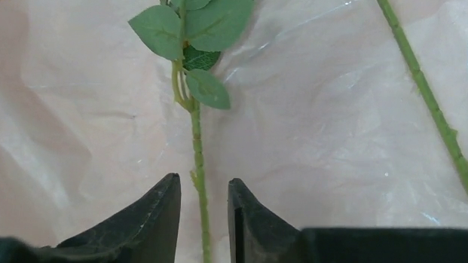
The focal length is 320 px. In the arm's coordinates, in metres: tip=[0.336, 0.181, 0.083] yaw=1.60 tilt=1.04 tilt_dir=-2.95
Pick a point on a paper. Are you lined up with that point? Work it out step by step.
Paper: at (44, 127)
Going straight down, the gripper lands at: (235, 183)
Offset right in the picture ≈ -0.146 m
Offset up in the picture ≈ 0.043 m
Picture right, in the arm's axes = (cos(yaw), sin(yaw)) = (cos(1.60), sin(1.60)) = (-0.029, 1.000)
Picture up, in the arm's axes = (-sin(yaw), cos(yaw)) = (-1.000, -0.029)
Move = offset right × picture right + offset up × picture up = -0.146 × (-0.029, 1.000) + 0.043 × (-1.000, -0.029) = (-0.039, -0.147) m
Target = tip + move = (0.336, 0.181) + (-0.039, -0.147) = (0.297, 0.034) m
Distance to move = √((-0.039)² + (-0.147)²) = 0.152 m
Lined up (within 0.02 m)? 0.152 ≥ 0.02, so no
